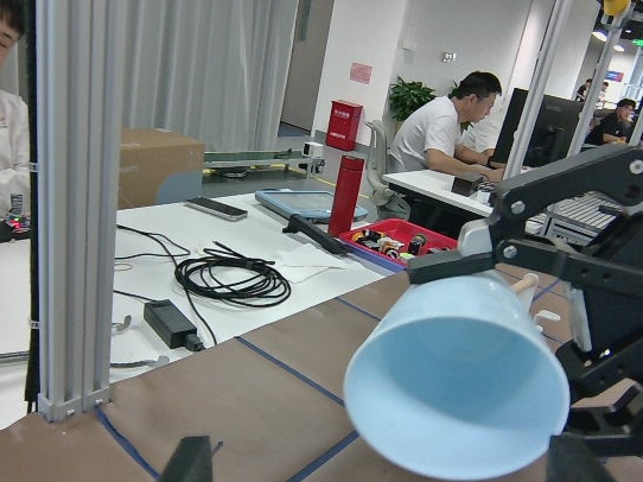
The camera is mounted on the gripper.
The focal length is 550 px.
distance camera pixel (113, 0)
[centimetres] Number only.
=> 46.7
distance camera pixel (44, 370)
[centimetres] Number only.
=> 54.9
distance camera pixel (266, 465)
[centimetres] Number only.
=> 57.1
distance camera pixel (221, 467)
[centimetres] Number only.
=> 55.8
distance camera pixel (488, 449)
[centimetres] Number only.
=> 25.7
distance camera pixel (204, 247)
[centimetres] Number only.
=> 127.0
